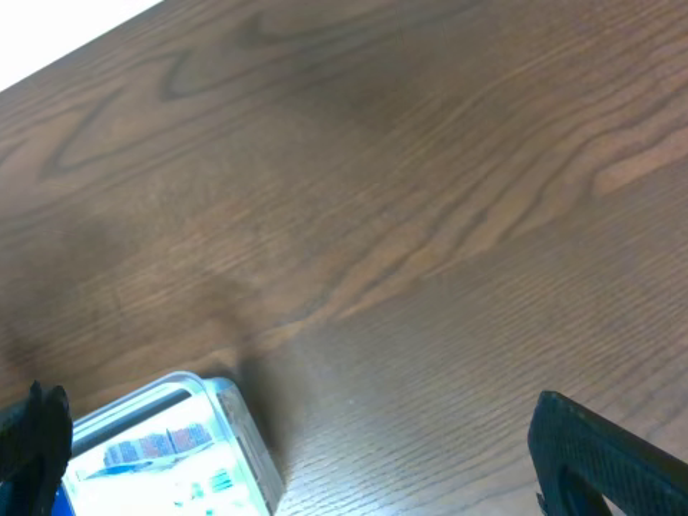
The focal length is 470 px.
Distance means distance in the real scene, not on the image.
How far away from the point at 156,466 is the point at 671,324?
39.0 centimetres

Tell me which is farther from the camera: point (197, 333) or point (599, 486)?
point (197, 333)

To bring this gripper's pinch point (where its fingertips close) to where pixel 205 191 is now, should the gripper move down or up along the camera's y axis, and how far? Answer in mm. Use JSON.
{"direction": "up", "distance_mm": 94}

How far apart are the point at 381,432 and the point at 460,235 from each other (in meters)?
0.17

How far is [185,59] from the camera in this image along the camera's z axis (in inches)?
16.67

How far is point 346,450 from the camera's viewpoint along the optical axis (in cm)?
36.3

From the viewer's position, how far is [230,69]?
419 mm

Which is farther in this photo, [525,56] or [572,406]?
[525,56]

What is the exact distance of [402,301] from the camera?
1.237 ft

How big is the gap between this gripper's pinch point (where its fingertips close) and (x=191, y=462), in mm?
261

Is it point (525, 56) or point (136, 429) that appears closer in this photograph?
point (136, 429)

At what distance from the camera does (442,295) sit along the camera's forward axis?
37.6cm

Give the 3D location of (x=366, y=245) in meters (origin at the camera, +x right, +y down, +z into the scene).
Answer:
(0.017, -0.010, 0.386)

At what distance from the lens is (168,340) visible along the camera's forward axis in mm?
385

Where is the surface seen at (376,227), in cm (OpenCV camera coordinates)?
(2.6, -2.5, 38.8)

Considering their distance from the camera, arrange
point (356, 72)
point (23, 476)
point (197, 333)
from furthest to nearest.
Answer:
point (356, 72)
point (197, 333)
point (23, 476)

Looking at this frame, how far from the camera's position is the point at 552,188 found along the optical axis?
1.256 feet

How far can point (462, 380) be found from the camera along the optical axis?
366mm

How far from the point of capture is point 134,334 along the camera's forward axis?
388 mm

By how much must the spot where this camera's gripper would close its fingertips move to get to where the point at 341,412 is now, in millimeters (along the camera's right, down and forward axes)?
(7, 87, 273)

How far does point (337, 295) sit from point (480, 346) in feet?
0.38

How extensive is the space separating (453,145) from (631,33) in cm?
16.9

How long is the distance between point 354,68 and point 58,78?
0.29m

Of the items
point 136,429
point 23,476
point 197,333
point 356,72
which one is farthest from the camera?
point 356,72

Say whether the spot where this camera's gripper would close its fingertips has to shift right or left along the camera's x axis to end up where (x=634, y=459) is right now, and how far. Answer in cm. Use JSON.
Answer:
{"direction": "right", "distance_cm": 5.1}

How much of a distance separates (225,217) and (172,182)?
0.200ft

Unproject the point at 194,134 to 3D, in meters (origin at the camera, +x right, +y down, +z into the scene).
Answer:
(-0.137, -0.113, 0.412)
